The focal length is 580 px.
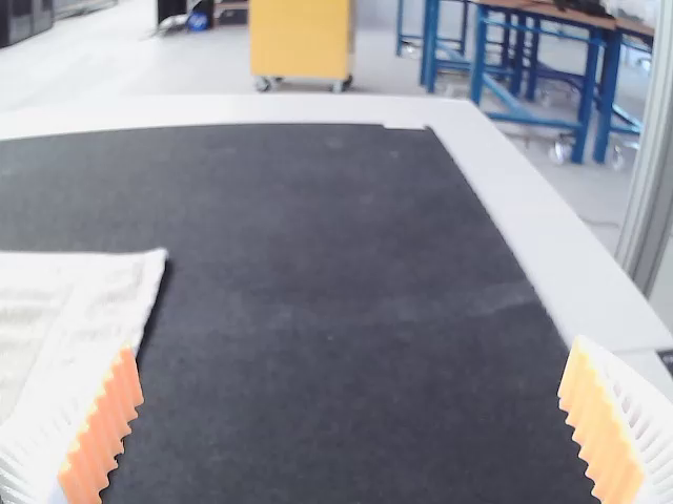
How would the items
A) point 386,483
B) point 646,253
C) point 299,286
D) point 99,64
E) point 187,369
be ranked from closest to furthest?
point 386,483
point 187,369
point 299,286
point 646,253
point 99,64

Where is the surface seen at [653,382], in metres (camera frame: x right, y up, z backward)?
(0.246, -0.094, -0.389)

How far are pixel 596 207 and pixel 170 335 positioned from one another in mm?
2509

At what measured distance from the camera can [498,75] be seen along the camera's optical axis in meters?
4.017

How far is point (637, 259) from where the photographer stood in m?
0.909

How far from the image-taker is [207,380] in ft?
1.249

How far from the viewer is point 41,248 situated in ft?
1.694

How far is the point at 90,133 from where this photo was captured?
0.825 m

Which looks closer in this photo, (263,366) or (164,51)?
(263,366)

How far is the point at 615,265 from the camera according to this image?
1.806 feet

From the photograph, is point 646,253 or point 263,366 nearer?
point 263,366

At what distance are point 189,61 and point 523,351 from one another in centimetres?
441.8

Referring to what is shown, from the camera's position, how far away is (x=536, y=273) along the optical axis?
0.528m

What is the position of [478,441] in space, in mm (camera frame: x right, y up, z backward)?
(85, -111, -341)

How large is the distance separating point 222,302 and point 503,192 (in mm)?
395

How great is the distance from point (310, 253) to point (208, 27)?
19.045 ft

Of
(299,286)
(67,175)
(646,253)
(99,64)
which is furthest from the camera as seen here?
(99,64)

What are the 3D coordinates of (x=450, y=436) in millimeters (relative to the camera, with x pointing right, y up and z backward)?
(67, -108, -346)

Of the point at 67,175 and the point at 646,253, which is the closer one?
the point at 67,175

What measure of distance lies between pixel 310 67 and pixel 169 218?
3086 millimetres

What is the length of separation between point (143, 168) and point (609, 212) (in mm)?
2346

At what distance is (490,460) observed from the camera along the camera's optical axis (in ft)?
1.073

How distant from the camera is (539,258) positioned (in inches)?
21.82
